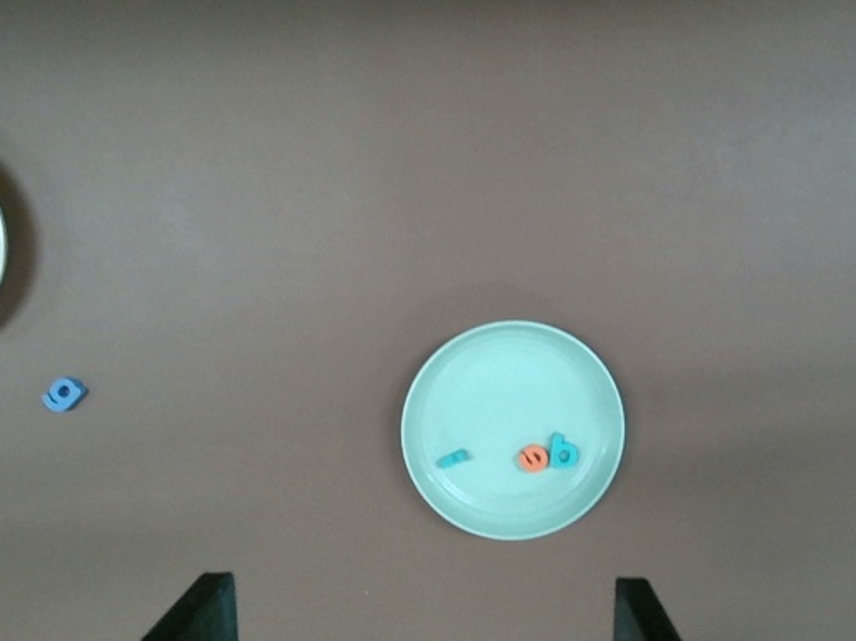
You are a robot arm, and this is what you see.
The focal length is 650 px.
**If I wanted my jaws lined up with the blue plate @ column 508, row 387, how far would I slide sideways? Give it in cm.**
4.7 cm to the right

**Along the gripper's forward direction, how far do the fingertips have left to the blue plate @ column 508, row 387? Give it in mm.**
approx. 426 mm

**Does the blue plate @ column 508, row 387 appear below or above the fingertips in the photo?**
above

